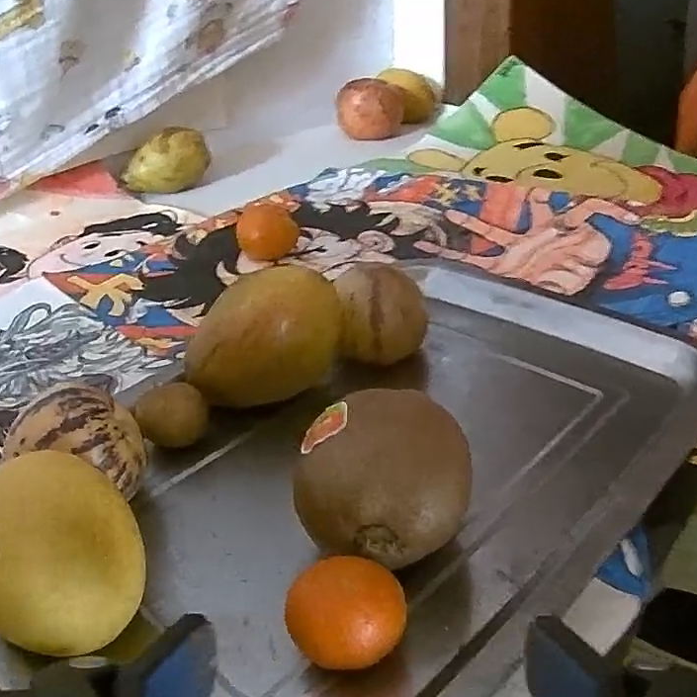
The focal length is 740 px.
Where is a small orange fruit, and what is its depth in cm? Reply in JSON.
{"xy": [342, 603], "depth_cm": 19.4}
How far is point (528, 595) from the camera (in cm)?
22.4
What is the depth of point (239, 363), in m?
0.29
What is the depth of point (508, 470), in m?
0.27
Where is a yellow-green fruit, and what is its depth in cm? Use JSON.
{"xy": [172, 161], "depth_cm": 52.3}
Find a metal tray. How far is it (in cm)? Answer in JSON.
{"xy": [578, 411], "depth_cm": 30.1}
